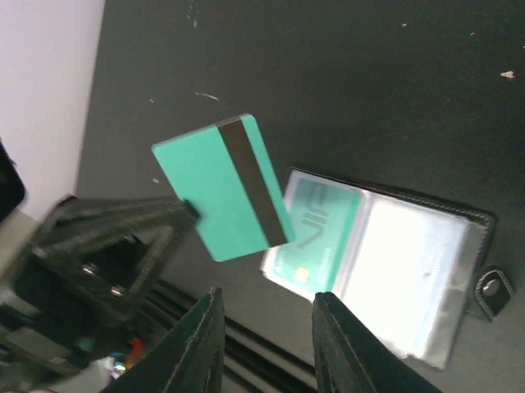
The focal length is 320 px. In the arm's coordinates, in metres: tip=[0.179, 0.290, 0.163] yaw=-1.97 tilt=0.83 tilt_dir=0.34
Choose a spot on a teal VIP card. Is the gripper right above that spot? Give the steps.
Teal VIP card: at (217, 168)
Going straight down, the gripper lands at: (400, 269)
Offset right in the picture ≈ -0.060 m
Offset up in the picture ≈ 0.056 m
Picture right, in the arm's axes = (cos(yaw), sin(yaw)) = (cos(-1.97), sin(-1.97)) = (-0.389, -0.921)
Picture up, in the arm's axes = (-sin(yaw), cos(yaw)) = (0.921, -0.389)
Move = offset right * picture right + offset up * picture up = -0.060 * (-0.389, -0.921) + 0.056 * (0.921, -0.389) = (0.075, 0.033) m
Target = tip + move = (0.179, 0.290) + (0.075, 0.033) = (0.254, 0.323) m
Length of the move = sqrt(0.075^2 + 0.033^2) = 0.082 m
Lined up (within 0.02 m)? 0.082 >= 0.02, so no
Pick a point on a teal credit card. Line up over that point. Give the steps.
Teal credit card: at (323, 208)
Going straight down, the gripper lands at: (400, 269)
Offset right in the picture ≈ -0.055 m
Offset up in the picture ≈ 0.043 m
Picture right, in the arm's axes = (cos(yaw), sin(yaw)) = (cos(-1.97), sin(-1.97)) = (-0.389, -0.921)
Picture up, in the arm's axes = (-sin(yaw), cos(yaw)) = (0.921, -0.389)
Move = offset right * picture right + offset up * picture up = -0.055 * (-0.389, -0.921) + 0.043 * (0.921, -0.389) = (0.061, 0.034) m
Target = tip + move = (0.179, 0.290) + (0.061, 0.034) = (0.240, 0.324) m
Length of the move = sqrt(0.061^2 + 0.034^2) = 0.070 m
Lined up already (within 0.02 m)? 0.070 >= 0.02, so no
